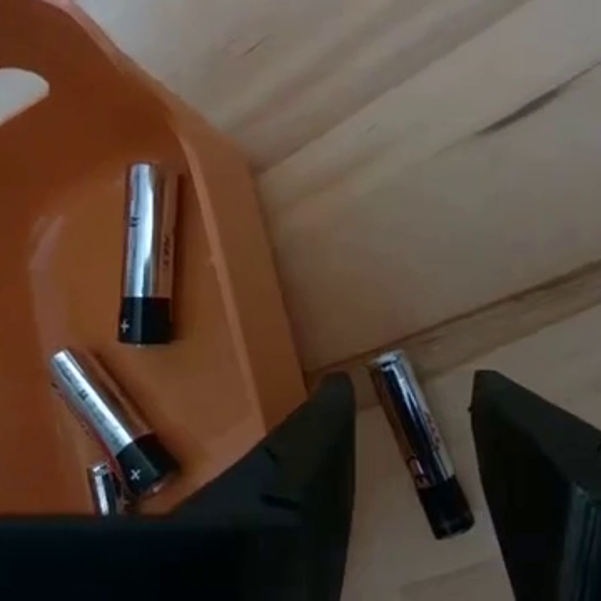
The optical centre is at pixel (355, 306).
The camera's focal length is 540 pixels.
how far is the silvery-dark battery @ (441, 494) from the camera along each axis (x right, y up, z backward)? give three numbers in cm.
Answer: (2.1, -4.5, -12.8)
